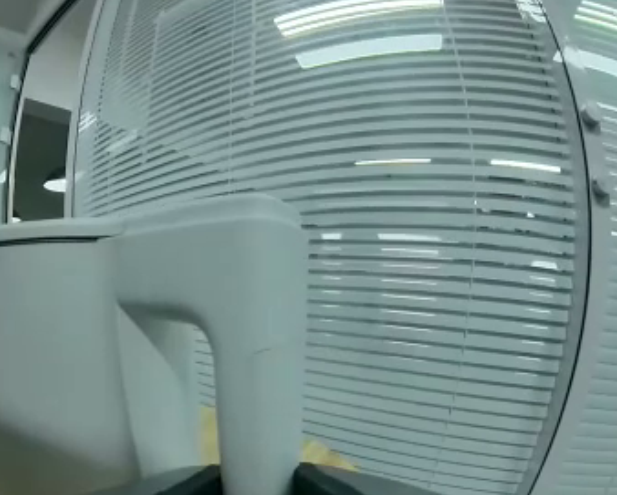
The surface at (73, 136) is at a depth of 27 inches.
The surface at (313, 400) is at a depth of 16 inches.
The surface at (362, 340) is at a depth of 16 inches.
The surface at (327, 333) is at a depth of 16 inches.
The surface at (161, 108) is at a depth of 23 inches.
